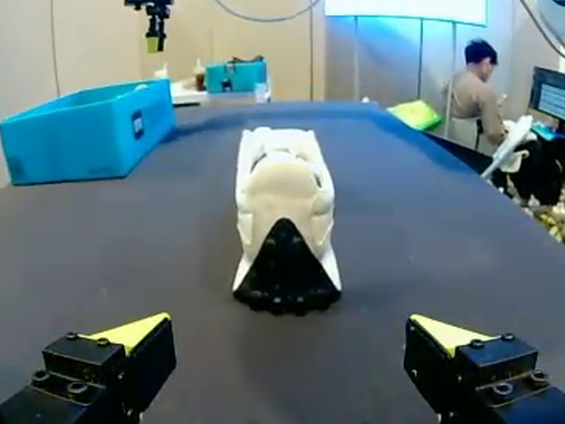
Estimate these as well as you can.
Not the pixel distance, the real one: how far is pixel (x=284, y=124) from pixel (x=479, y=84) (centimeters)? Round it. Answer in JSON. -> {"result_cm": 146}
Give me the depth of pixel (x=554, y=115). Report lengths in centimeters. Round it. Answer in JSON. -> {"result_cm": 175}
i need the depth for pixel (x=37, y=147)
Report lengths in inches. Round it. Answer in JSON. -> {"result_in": 19}
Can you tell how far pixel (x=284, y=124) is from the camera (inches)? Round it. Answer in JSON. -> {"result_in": 33}
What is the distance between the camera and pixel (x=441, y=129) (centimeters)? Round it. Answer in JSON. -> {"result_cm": 191}
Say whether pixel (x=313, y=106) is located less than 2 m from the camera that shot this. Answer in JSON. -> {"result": true}
